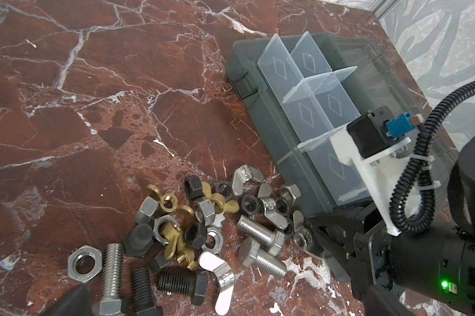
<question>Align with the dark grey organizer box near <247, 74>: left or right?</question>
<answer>right</answer>
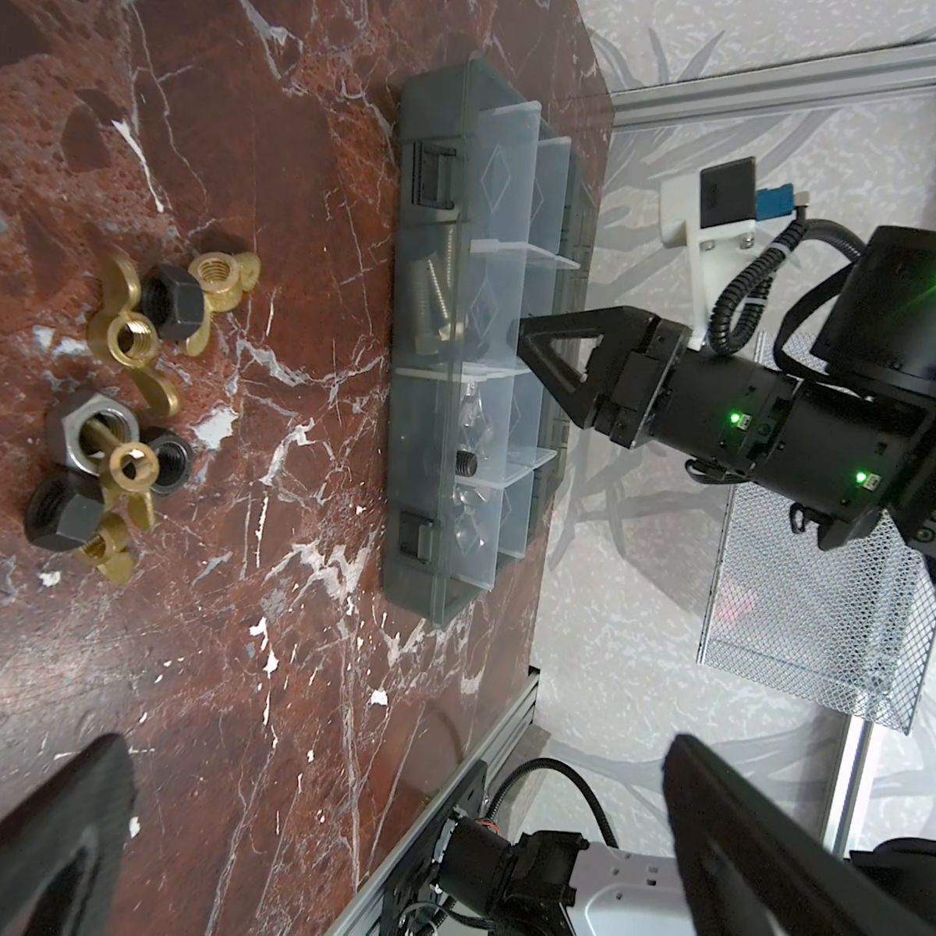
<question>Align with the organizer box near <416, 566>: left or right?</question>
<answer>right</answer>
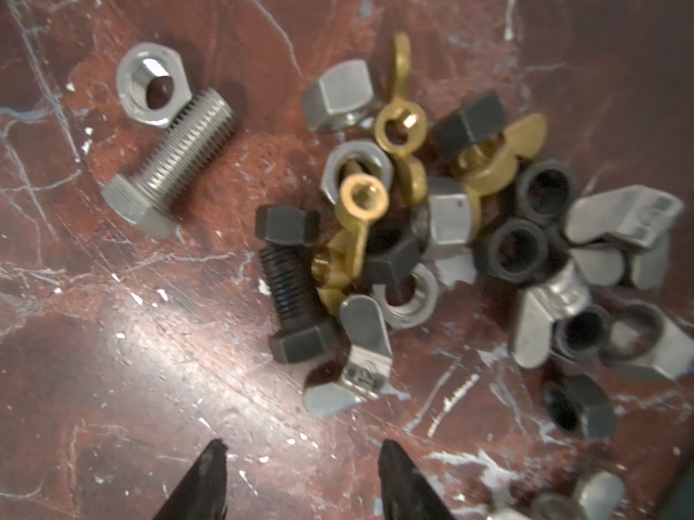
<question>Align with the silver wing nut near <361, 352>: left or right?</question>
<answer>right</answer>
